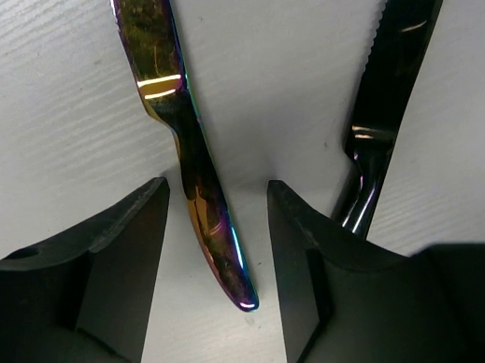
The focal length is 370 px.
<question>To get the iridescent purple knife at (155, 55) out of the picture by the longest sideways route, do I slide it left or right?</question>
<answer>right</answer>
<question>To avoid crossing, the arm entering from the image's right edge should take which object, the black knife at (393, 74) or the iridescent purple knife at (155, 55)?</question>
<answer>the black knife</answer>
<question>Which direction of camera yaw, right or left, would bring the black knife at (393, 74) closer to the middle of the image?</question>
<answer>right</answer>
